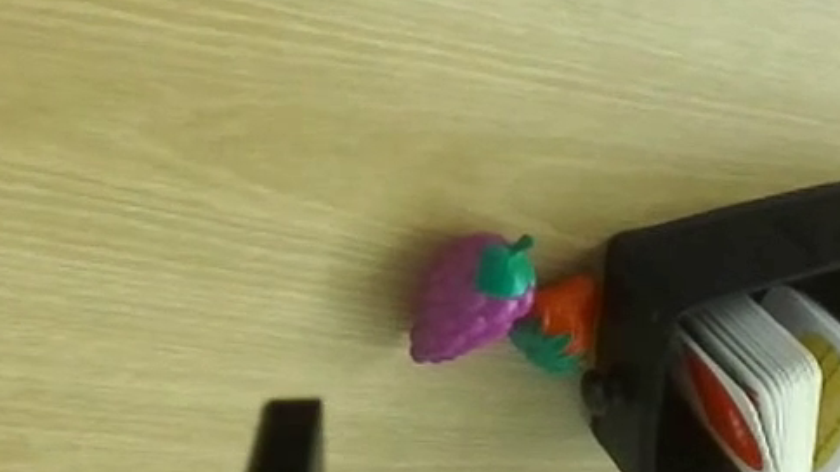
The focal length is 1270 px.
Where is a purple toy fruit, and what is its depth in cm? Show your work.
Position in the image: (476, 297)
Edges: (468, 352), (482, 233)
Size in pixels = sqrt((482 - 468)**2 + (352 - 233)**2) = 120 px
Actual size ~ 5.6 cm
Distance from the camera = focal length * actual size / size in pixels = 1270 * 5.6 / 120 = 59.3 cm
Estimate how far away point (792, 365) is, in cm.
58.1
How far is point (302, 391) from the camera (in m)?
0.623
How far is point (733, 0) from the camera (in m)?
0.581
